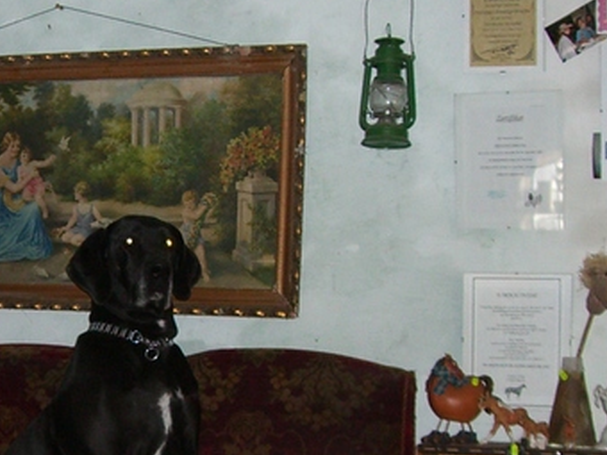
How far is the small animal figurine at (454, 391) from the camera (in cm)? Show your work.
Endpoints: (444, 355), (472, 438)
Actual size ~ 19.6 cm
Size in pixels = sqrt((472 - 444)**2 + (438 - 355)**2) = 88 px
Focal length ~ 1570 px
Distance = focal length * actual size / size in pixels = 1570 * 19.6 / 88 = 349.7 cm
